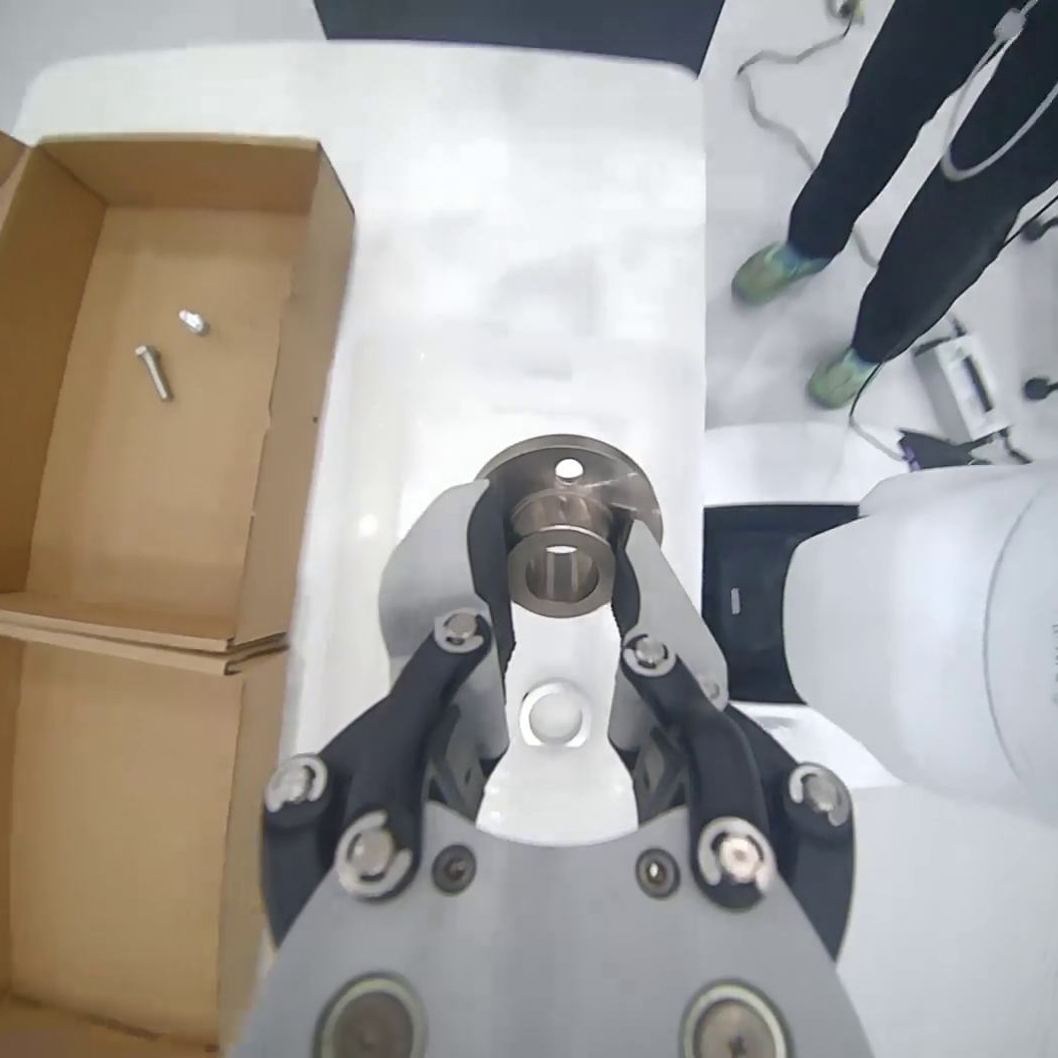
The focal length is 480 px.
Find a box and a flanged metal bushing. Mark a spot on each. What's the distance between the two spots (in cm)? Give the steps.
Box: at (96, 776), depth ≈ 31.5 cm
Flanged metal bushing: at (568, 494), depth ≈ 12.3 cm
Difference in the image plane ≈ 37.6 cm
Depth difference = 31.5 - 12.3 = 19.2 cm
Straight-line distance = sqrt(difference in the image plane^2 + depth difference^2) = sqrt(37.6^2 + 19.2^2) = 42.2 cm
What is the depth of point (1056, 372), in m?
1.16
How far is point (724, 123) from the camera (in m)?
1.19
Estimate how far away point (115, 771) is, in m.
0.32
